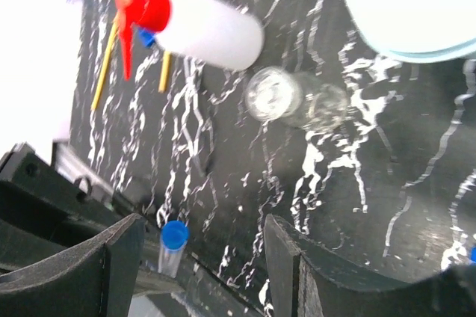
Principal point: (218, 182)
**Find the displacement vector from the gripper fingertips to the white squeeze bottle, in m, with components along the camera axes, x right, y down, z forward.**
(-0.007, -0.151, 0.132)

